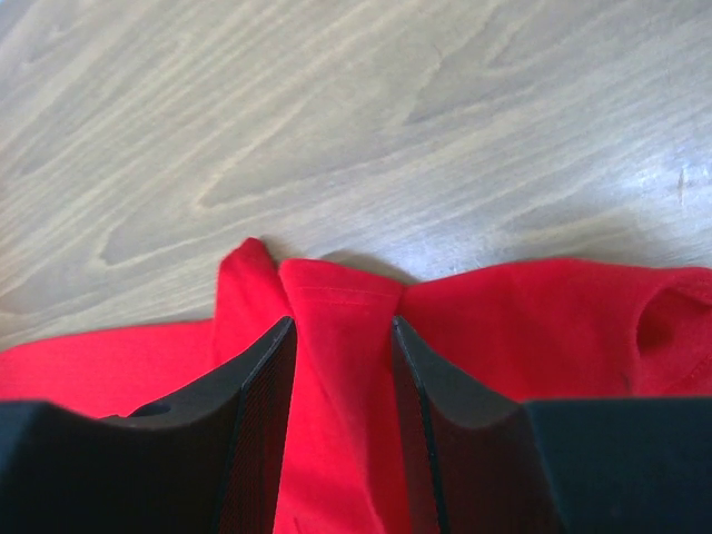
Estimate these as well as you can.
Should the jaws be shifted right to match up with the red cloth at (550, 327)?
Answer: yes
